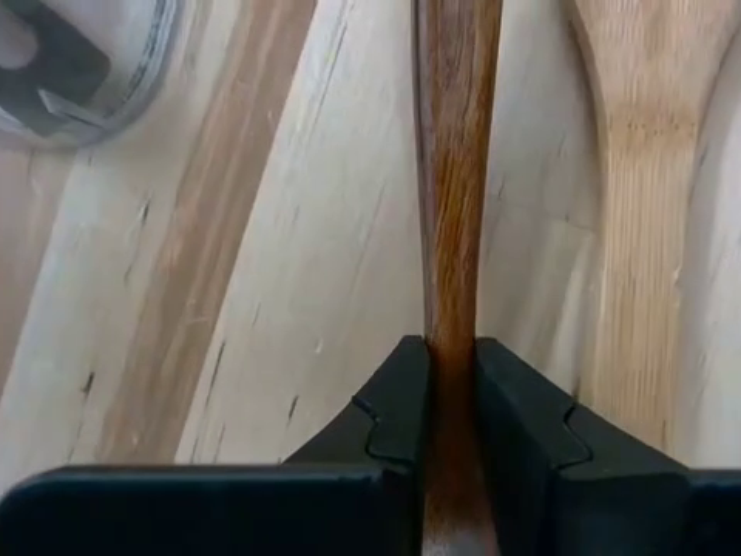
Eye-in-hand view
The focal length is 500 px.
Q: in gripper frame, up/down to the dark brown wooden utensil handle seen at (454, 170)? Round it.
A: Up: 4 centimetres
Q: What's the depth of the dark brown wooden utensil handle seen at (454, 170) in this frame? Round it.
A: 10 centimetres
